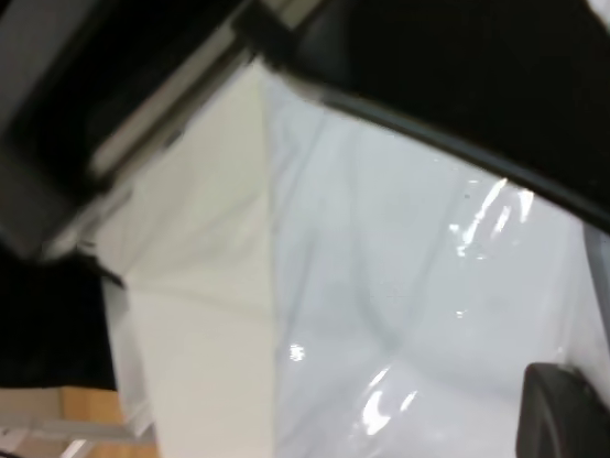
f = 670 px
Between the point at column 331, row 291 and the point at column 535, row 374, the object deeper in the scene is the point at column 331, row 291.
The 3D distance between the point at column 284, row 252 and the point at column 158, row 252 comes to 4.7 inches.
The point at column 196, row 165 and the point at column 326, row 407 are 7.2 inches apart.
The actual distance between the point at column 535, row 374 and the point at column 331, row 291 is close to 6.4 inches.
Out of the point at column 158, row 252 and the point at column 207, row 434, closest to the camera is the point at column 207, row 434.
